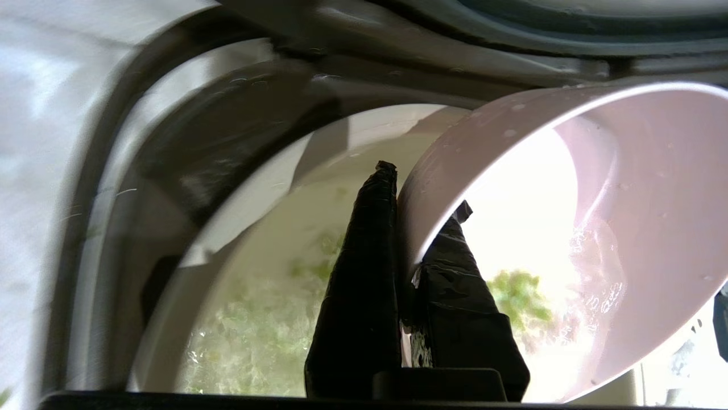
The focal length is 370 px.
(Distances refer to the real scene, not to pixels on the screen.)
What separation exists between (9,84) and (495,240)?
12.15 inches

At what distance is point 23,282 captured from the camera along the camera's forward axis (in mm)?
222

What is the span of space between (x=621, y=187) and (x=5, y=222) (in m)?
0.331

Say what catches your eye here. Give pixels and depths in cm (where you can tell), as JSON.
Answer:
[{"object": "pot", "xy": [256, 227]}, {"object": "bowl", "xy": [626, 200], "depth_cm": 15.0}]

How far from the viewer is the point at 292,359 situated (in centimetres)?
23.4

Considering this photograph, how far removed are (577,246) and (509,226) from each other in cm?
3.4

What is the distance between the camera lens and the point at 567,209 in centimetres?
15.5

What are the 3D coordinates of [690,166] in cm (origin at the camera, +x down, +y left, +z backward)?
(-1.6, -11.7, -13.4)

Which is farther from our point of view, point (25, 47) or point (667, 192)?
point (25, 47)

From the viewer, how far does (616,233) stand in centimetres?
15.6

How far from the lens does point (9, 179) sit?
227mm

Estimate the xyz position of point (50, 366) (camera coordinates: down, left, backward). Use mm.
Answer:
(93, 191, -220)

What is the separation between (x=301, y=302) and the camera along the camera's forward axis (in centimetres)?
24.1

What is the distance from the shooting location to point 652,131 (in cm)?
13.0

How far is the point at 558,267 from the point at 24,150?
0.317 m

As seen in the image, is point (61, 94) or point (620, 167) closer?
point (620, 167)

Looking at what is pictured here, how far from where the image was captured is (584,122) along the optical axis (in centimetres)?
13.5
